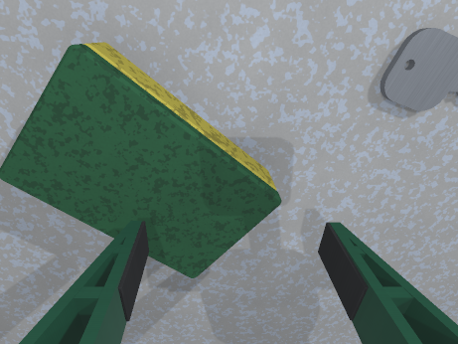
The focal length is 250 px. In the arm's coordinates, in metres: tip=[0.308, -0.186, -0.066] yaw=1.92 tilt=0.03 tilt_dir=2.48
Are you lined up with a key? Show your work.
Key: at (427, 70)
Going straight down, the gripper lands at: (233, 225)
Offset right in the image ~ 0.074 m
Offset up in the image ~ 0.058 m
Image right, in the arm's axes = (cos(yaw), sin(yaw)) = (cos(1.92), sin(1.92)) = (-0.342, 0.940)
Image up, in the arm's axes = (-sin(yaw), cos(yaw)) = (-0.940, -0.342)
Move = offset right * image right + offset up * image up = 0.074 * (-0.342, 0.940) + 0.058 * (-0.940, -0.342) = (-0.080, 0.050) m
New position = tip + move = (0.308, -0.186) + (-0.080, 0.050) = (0.228, -0.136) m
Length of the move = sqrt((-0.080)**2 + 0.050**2) = 0.094 m
Lined up (within 0.02 m)? 0.094 >= 0.02, so no
